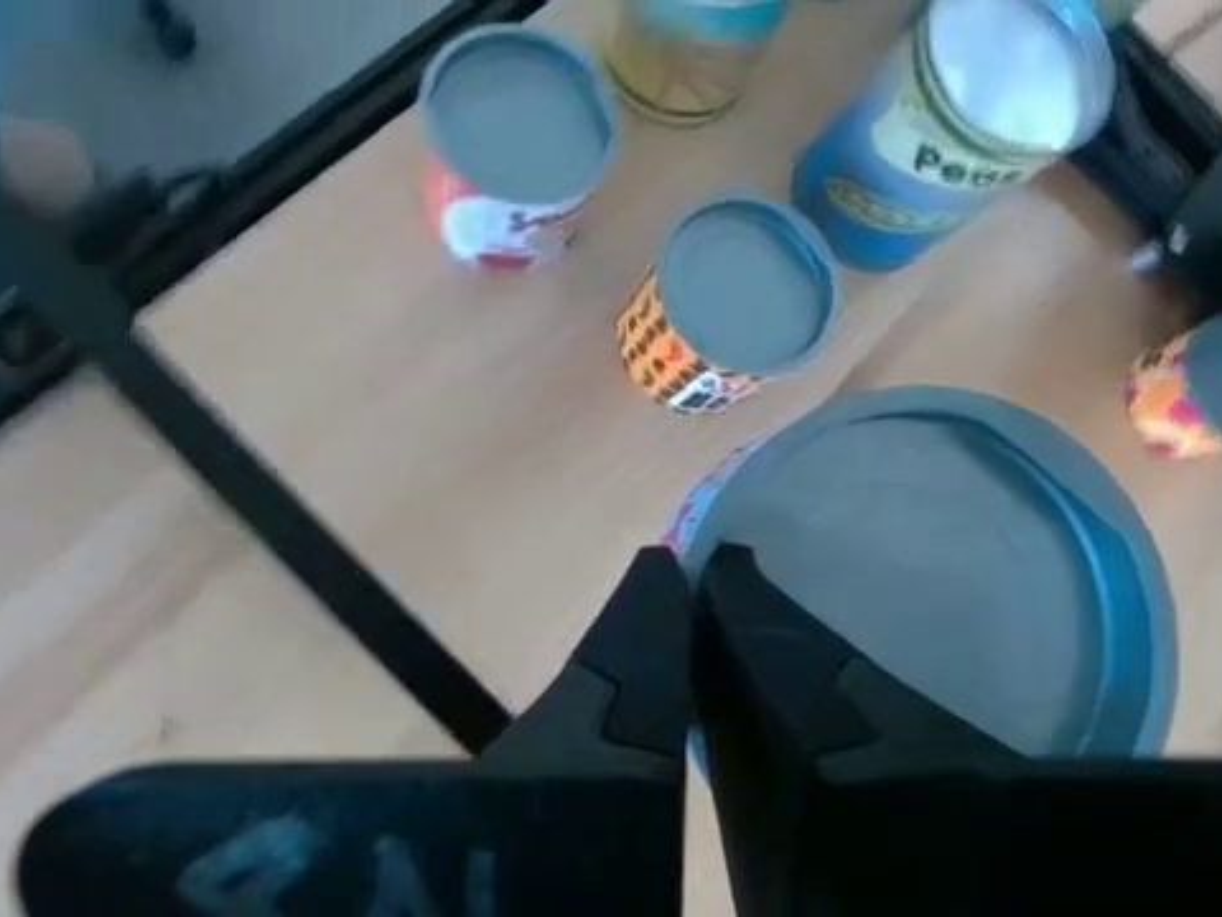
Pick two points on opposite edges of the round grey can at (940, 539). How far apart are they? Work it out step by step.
Actual size ≈ 6.0 cm
Edges: (759, 444), (1175, 664)
Apparent size = √((1175 - 759)² + (664 - 444)²) = 471 px
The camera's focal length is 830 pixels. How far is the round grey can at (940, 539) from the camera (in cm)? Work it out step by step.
Distance = focal length · actual size / apparent size = 830 · 6.0 / 471 = 10.6 cm
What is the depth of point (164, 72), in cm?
109.2
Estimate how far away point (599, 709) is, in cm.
6.5
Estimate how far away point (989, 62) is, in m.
0.259
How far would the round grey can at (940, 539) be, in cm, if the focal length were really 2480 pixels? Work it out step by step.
Distance = focal length · actual size / apparent size = 2480 · 6.0 / 471 = 31.6 cm
